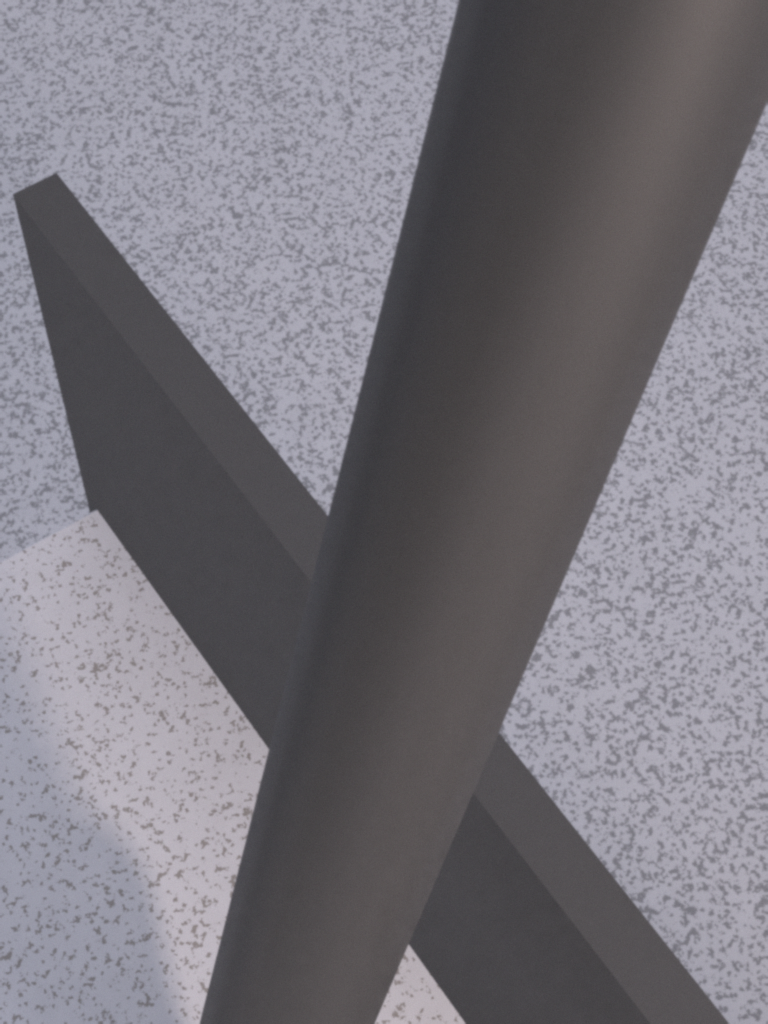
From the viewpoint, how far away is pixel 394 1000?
86.5cm

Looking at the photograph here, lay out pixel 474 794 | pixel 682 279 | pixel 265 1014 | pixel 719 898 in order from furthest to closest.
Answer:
pixel 719 898 → pixel 474 794 → pixel 265 1014 → pixel 682 279

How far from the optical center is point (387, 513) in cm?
37.4

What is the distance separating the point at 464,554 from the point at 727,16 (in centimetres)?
12.6

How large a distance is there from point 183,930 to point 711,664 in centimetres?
101.9

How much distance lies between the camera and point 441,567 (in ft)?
1.24

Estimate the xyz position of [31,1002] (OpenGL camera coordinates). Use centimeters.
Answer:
(-14.7, -20.5, -86.7)

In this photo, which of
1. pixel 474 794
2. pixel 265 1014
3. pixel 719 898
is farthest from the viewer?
pixel 719 898

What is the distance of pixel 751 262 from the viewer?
2.08 m

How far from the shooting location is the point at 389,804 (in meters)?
0.45

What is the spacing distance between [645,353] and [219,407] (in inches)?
17.46

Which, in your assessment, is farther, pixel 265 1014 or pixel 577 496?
pixel 265 1014

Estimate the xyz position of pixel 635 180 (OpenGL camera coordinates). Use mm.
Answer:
(36, 47, -297)

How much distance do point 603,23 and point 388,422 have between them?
0.10 metres

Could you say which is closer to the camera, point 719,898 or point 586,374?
point 586,374

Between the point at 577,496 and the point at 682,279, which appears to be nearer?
the point at 682,279

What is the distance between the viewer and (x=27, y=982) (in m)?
0.87

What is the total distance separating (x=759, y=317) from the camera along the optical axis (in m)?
2.04

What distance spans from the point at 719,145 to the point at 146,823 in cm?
66.1

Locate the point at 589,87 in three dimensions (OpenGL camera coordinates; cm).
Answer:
(2.8, 5.8, -28.5)

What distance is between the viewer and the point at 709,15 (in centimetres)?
27.3

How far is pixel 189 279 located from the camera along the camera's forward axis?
2.08 metres
